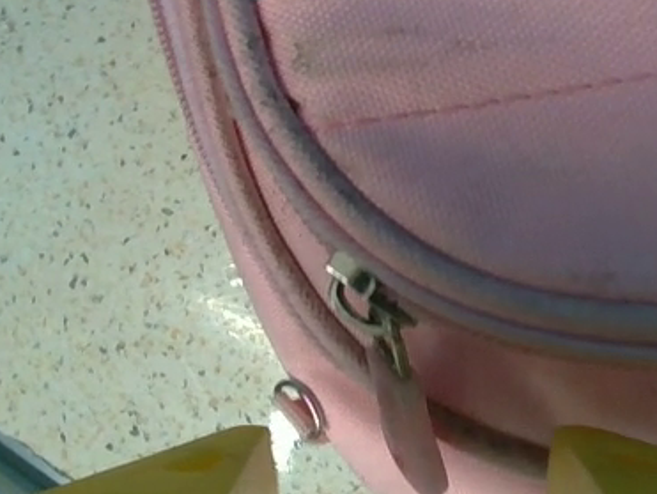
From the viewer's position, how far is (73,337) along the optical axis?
0.266m

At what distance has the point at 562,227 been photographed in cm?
8.6

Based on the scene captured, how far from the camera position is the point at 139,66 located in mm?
245

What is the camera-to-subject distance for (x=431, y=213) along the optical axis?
0.091 metres

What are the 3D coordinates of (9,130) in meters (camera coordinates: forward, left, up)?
(0.267, 0.118, 0.044)

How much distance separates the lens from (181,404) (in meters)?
0.253

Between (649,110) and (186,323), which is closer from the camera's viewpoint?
(649,110)

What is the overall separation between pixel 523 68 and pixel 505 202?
1.7 centimetres

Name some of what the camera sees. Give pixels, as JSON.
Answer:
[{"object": "small metal ring", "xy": [296, 404]}]

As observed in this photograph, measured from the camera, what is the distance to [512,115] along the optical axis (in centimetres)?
8.4

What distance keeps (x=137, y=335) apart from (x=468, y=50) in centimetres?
20.1

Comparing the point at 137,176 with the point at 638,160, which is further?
the point at 137,176

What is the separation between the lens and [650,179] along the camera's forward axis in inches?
3.19

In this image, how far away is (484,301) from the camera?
0.089 m

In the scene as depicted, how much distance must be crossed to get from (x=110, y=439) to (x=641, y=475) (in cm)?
22.7

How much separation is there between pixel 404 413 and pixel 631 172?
0.045 meters

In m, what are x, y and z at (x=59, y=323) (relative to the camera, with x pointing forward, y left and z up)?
(0.268, 0.098, -0.028)
